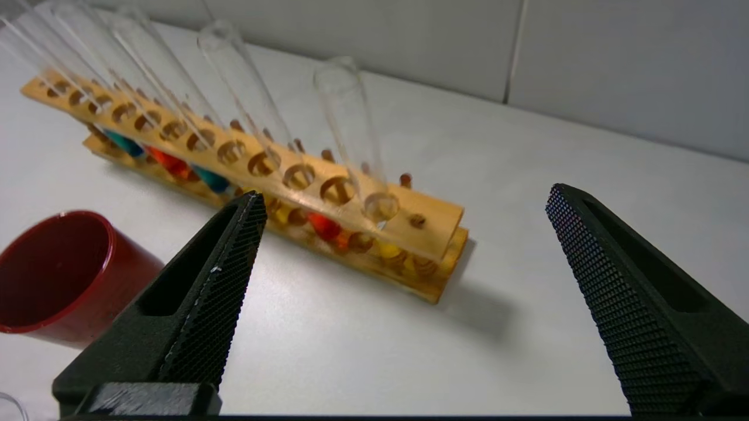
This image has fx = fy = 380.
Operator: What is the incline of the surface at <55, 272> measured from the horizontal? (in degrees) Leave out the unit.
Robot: 83
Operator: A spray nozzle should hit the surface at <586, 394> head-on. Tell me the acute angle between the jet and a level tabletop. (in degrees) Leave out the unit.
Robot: 90
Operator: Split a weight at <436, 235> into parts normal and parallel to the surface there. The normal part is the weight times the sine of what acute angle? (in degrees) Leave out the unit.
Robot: 86
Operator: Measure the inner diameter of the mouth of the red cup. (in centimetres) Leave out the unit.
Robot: 7.4
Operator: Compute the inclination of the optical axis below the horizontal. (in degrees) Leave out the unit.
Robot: 56
